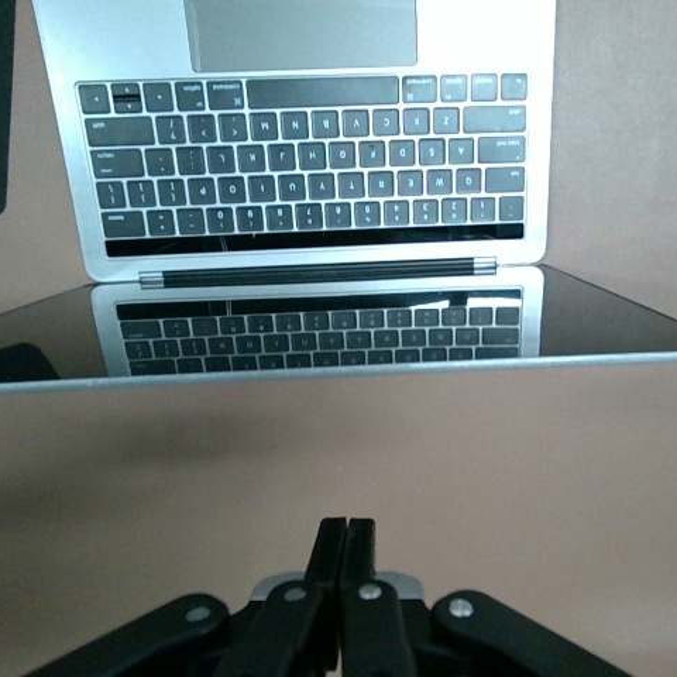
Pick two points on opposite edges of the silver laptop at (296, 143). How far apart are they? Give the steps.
Real size ≈ 30.0 cm
Opposite edges: (62, 143), (549, 143)
Size in pixels = 549 - 62 = 487 px
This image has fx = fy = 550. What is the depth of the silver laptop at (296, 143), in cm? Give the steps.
Depth = focal length × real size / size in pixels = 550 × 30.0 / 487 = 33.9 cm
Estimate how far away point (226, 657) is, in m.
0.090
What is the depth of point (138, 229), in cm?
34.6
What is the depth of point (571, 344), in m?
0.227
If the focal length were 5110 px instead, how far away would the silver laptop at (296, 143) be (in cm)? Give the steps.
Depth = focal length × real size / size in pixels = 5110 × 30.0 / 487 = 314.8 cm
